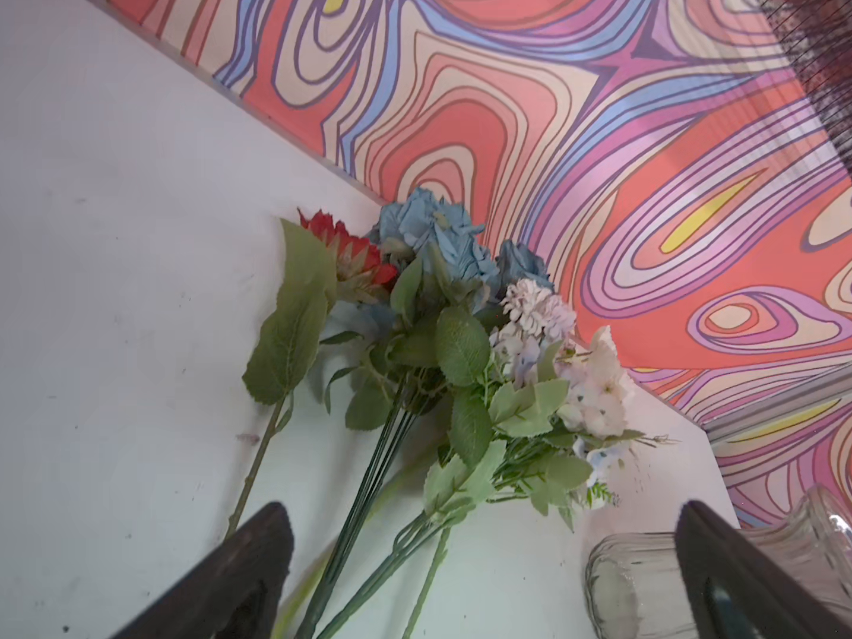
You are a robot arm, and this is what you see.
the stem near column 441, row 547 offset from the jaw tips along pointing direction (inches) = 5
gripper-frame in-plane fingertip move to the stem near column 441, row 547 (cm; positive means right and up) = [-3, -20]
